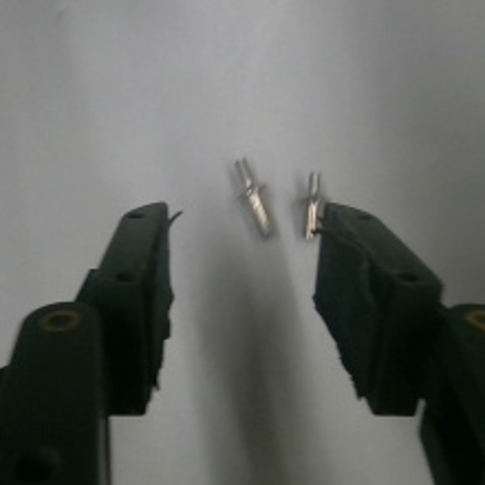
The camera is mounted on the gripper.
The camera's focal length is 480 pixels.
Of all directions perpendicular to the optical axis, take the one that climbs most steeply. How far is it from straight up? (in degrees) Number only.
84
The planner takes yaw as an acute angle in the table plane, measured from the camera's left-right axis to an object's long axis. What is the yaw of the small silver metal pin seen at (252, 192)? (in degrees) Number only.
68
